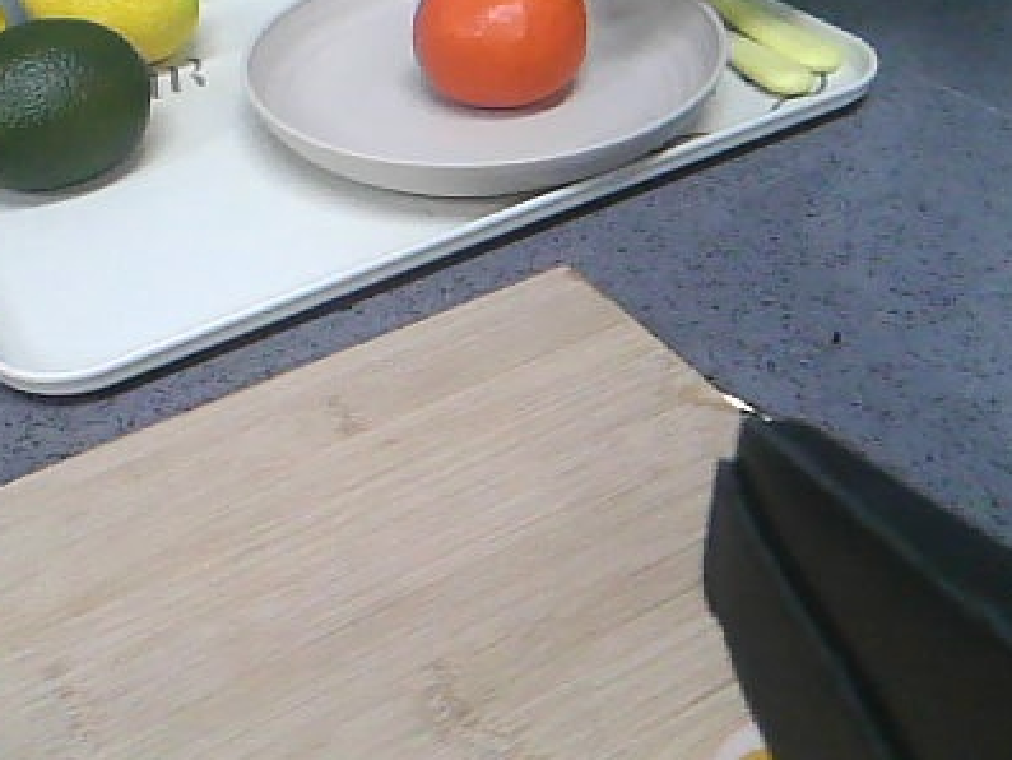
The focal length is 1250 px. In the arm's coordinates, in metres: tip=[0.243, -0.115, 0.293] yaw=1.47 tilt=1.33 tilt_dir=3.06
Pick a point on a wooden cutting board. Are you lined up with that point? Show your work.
Wooden cutting board: at (355, 554)
Spot straight below the gripper: below the picture
Gap right in the picture ≈ 0.000 m
Gap up in the picture ≈ 0.142 m
Picture right, in the arm's axes = (cos(yaw), sin(yaw)) = (cos(1.47), sin(1.47)) = (0.101, 0.995)
Picture up, in the arm's axes = (-sin(yaw), cos(yaw)) = (-0.995, 0.101)
Move = gap right · picture right + gap up · picture up = 0.000 · (0.101, 0.995) + 0.142 · (-0.995, 0.101) = (-0.141, 0.014) m
New position = tip + move = (0.243, -0.115) + (-0.141, 0.014) = (0.102, -0.101) m
Distance to move = √((-0.141)² + 0.014²) = 0.142 m
Lined up (within 0.02 m)? 0.142 ≥ 0.02, so no
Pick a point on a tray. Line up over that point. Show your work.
Tray: at (126, 243)
Spot straight below the gripper: below the picture
Gap right in the picture ≈ -0.085 m
Gap up in the picture ≈ 0.310 m
Picture right, in the arm's axes = (cos(yaw), sin(yaw)) = (cos(1.47), sin(1.47)) = (0.101, 0.995)
Picture up, in the arm's axes = (-sin(yaw), cos(yaw)) = (-0.995, 0.101)
Move = gap right · picture right + gap up · picture up = -0.085 · (0.101, 0.995) + 0.310 · (-0.995, 0.101) = (-0.317, -0.053) m
New position = tip + move = (0.243, -0.115) + (-0.317, -0.053) = (-0.074, -0.168) m
Distance to move = √((-0.317)² + (-0.053)²) = 0.321 m
Lined up before moving (within 0.02 m)? 0.321 ≥ 0.02, so no
